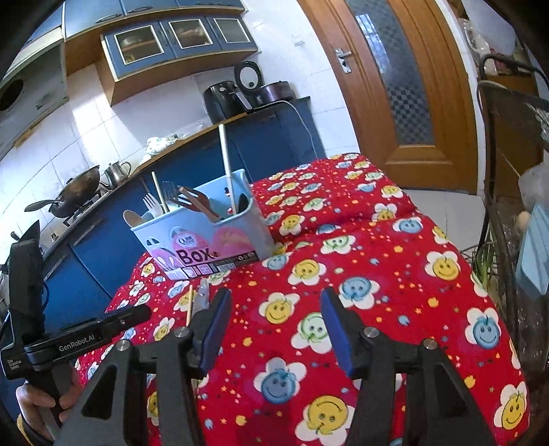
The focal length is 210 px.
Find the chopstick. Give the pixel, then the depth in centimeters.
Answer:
[190, 304], 23.7 centimeters

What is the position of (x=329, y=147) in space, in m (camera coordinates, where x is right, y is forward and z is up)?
(0.420, 1.515, 0.583)

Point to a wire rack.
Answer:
[508, 206]

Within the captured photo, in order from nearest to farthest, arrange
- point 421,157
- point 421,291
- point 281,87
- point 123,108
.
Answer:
1. point 421,291
2. point 123,108
3. point 421,157
4. point 281,87

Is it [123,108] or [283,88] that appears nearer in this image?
[123,108]

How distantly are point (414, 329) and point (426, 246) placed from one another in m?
0.094

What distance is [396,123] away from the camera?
1066mm

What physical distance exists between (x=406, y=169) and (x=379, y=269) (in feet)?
4.375

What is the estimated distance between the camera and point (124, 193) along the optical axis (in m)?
0.623

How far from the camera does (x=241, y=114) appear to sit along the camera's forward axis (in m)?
0.950

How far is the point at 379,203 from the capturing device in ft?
0.897

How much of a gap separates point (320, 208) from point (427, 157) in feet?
4.080

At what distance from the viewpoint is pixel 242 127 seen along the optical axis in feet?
3.248

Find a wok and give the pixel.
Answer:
[75,196]

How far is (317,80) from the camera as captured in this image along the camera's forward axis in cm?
121.6

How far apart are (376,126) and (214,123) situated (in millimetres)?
1052

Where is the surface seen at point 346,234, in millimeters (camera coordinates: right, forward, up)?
(86, 242, -13)

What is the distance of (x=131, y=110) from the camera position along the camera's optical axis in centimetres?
95.5

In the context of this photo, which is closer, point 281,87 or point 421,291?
point 421,291

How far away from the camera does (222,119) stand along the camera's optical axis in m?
1.152

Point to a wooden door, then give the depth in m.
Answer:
(405,89), 0.894 m
